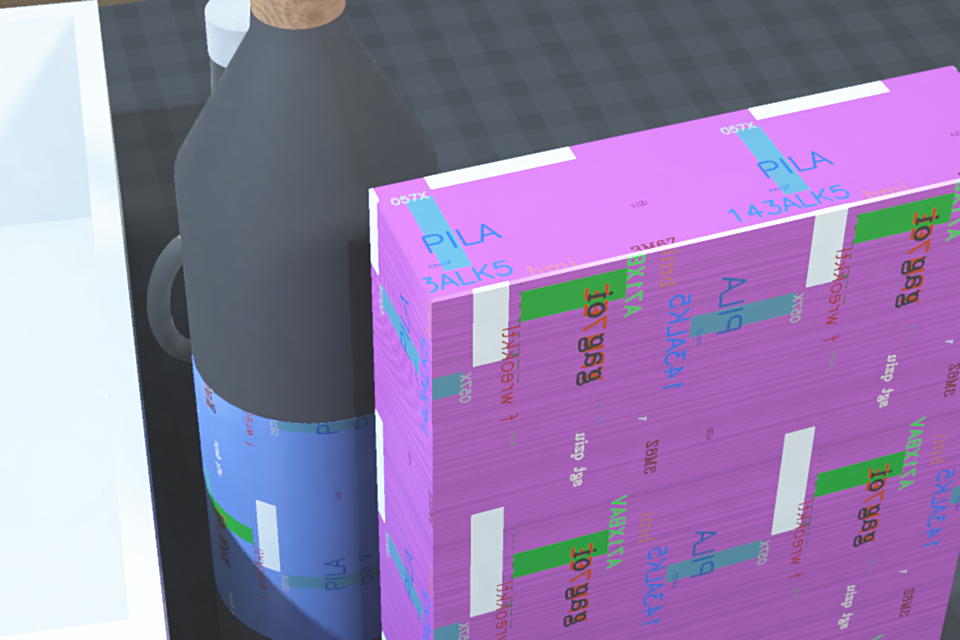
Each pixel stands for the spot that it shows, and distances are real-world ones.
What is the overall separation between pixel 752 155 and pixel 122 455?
10.24 inches

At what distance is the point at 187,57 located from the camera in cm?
118.9

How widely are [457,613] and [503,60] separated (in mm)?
548

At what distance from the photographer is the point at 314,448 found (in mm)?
745

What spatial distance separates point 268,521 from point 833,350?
21.8 cm

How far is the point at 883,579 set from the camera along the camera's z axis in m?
0.768

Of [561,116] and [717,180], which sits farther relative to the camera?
[561,116]

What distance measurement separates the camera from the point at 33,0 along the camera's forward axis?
111.74 inches

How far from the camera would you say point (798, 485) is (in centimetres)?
71.7

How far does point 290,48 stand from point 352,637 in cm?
24.7

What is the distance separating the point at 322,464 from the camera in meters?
0.751

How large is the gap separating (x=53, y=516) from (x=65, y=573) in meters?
0.034

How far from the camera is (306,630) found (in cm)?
80.7

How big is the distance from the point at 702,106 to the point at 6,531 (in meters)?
0.453

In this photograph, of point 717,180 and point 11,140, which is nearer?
point 717,180

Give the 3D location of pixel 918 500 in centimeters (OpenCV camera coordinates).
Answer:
(15.2, 6.2, 74.6)

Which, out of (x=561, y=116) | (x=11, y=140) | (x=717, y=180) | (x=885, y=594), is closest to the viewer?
(x=717, y=180)

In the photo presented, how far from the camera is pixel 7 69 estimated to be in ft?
3.313

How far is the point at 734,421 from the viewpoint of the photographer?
27.00 inches

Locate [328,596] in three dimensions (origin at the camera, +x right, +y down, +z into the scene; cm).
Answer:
(-5.6, 10.2, 79.4)

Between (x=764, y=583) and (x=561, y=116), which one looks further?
(x=561, y=116)

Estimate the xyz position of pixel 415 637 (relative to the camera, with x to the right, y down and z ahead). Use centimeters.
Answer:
(-2.2, 10.7, 72.5)

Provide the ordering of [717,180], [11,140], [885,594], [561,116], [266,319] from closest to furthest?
[717,180]
[266,319]
[885,594]
[11,140]
[561,116]
